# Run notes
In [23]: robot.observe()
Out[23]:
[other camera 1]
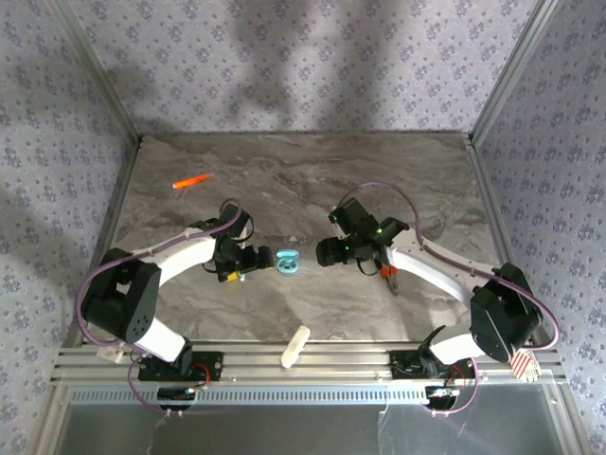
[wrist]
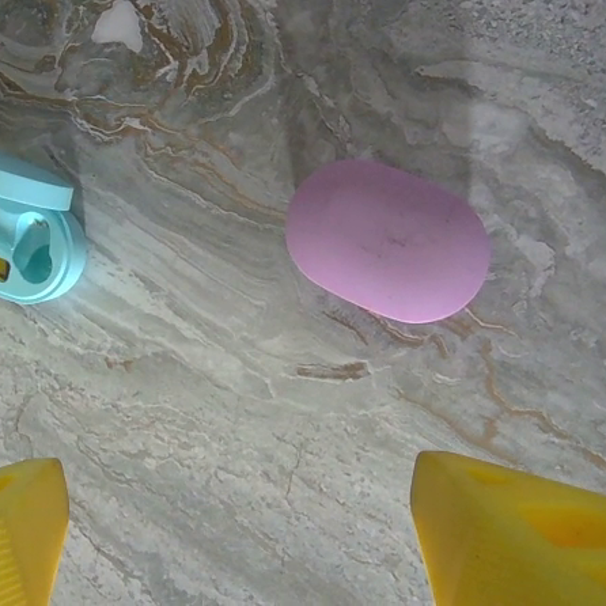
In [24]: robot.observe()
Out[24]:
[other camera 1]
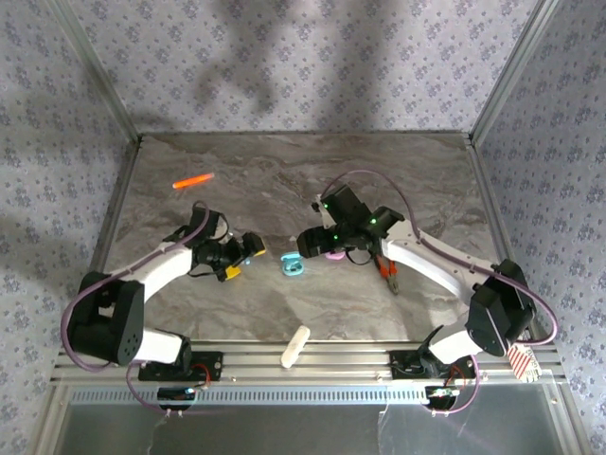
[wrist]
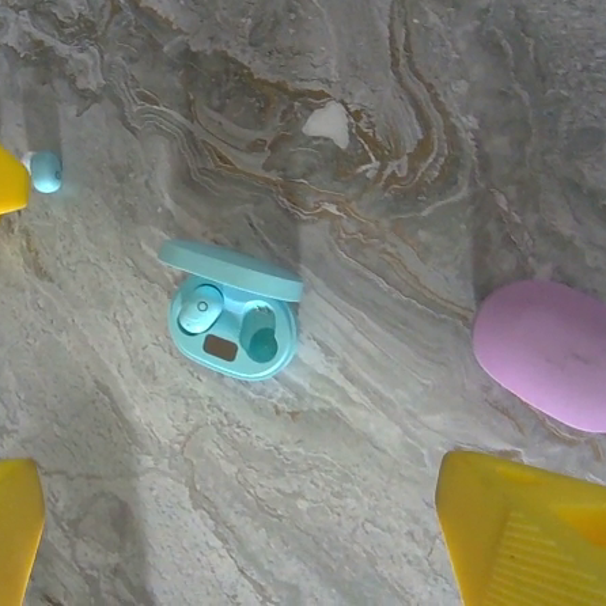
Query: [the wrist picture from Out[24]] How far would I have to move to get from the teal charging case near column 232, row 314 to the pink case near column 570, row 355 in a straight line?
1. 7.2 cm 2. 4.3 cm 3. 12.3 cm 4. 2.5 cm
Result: 3
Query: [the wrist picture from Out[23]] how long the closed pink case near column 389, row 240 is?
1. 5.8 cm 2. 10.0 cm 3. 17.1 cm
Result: 1
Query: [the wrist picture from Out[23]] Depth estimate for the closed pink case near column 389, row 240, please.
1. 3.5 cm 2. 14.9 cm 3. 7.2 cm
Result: 2
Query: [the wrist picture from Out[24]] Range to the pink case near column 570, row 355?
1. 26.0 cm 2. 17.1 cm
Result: 2
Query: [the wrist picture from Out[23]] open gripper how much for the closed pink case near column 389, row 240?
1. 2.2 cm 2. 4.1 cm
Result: 2
